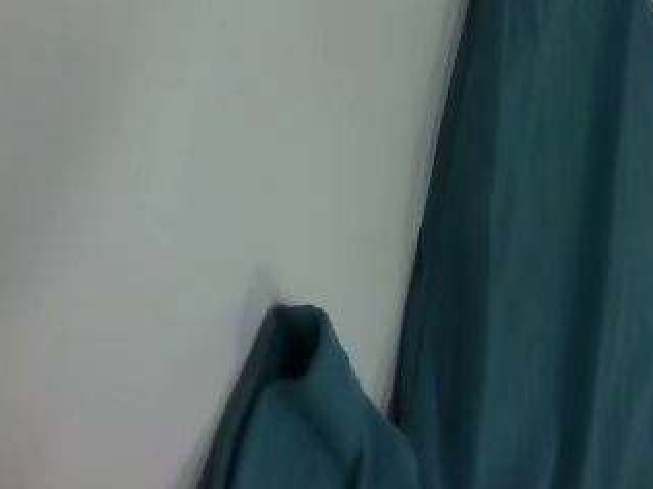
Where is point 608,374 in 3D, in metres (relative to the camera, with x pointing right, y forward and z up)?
(0.120, 0.544, -0.055)

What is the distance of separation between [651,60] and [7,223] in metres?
0.556

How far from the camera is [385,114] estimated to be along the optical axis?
1.067 ft

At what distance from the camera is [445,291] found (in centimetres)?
34.5

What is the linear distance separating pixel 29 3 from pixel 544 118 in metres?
0.302

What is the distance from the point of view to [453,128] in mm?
367

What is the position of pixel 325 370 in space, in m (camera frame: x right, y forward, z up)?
(0.000, 0.258, -0.026)

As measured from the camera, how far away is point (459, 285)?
1.143ft

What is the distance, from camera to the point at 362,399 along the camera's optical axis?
0.277m

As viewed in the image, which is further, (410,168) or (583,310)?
(583,310)

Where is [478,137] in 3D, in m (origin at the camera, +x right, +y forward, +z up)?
(0.045, 0.370, 0.032)

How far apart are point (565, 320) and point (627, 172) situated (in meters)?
0.153

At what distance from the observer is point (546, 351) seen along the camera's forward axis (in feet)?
1.506

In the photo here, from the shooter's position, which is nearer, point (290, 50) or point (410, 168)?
point (290, 50)

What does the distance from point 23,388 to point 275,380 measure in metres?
0.078

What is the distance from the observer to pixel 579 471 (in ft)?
1.512

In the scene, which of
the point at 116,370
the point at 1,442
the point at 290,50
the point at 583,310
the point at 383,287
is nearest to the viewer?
the point at 1,442

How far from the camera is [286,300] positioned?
0.877 ft

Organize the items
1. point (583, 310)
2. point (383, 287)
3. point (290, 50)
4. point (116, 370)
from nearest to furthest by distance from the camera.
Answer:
point (116, 370) → point (290, 50) → point (383, 287) → point (583, 310)

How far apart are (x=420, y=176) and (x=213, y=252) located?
120 millimetres

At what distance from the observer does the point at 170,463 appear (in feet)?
0.728

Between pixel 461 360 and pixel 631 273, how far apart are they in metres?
0.301

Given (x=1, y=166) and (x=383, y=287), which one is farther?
(x=383, y=287)
